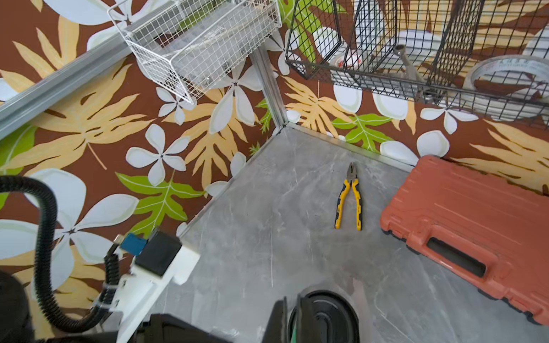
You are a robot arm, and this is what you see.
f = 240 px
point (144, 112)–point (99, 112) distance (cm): 8.4
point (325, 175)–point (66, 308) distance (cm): 68.6
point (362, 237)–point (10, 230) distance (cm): 67.0
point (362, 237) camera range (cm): 50.3
